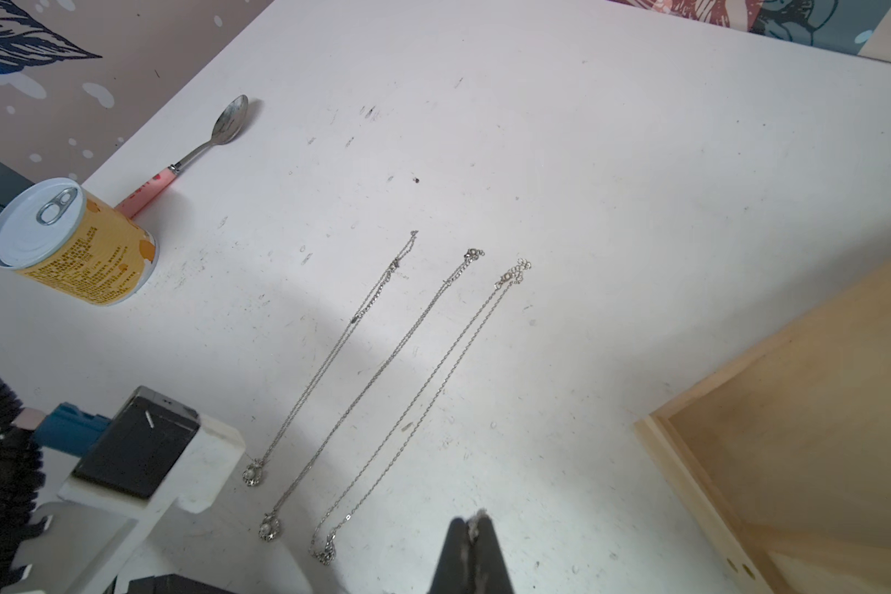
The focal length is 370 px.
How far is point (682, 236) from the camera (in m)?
0.264
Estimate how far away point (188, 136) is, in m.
0.382
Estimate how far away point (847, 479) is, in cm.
19.8
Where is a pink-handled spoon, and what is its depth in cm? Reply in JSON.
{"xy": [229, 122], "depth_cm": 36.8}
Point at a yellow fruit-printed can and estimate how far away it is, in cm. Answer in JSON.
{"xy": [61, 237], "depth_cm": 26.5}
